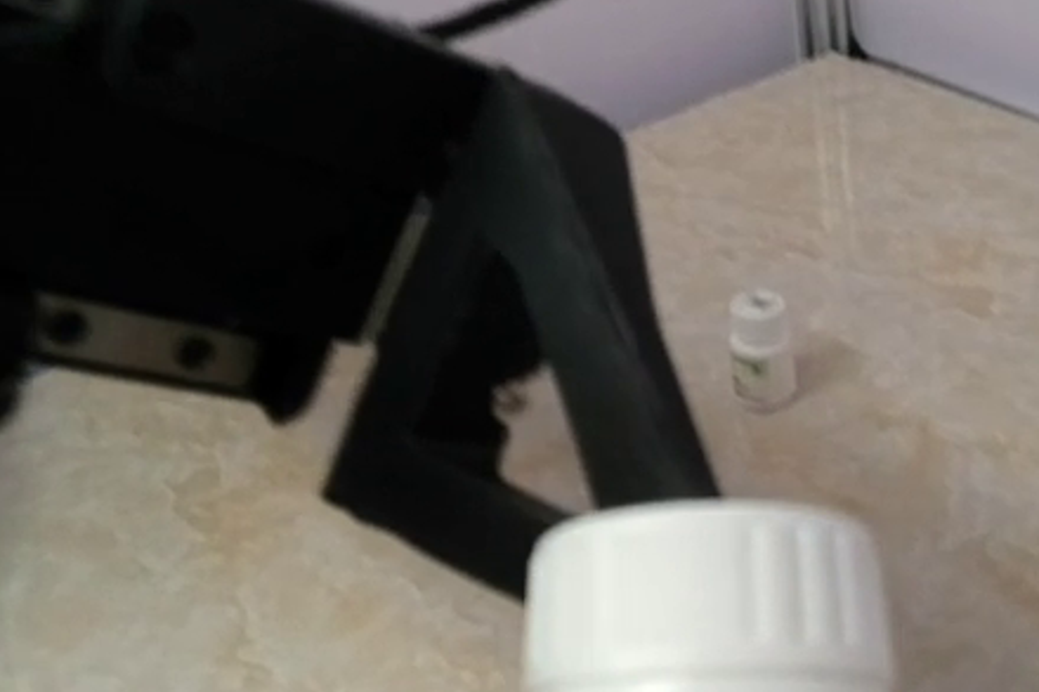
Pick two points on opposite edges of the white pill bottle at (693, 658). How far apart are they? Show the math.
Physical size ≈ 2.8 cm
Opposite edges: (527, 658), (891, 658)
Apparent size = 891 - 527 = 364 px
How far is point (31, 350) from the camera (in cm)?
14.0
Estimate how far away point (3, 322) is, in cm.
13.6
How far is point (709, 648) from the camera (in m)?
0.081
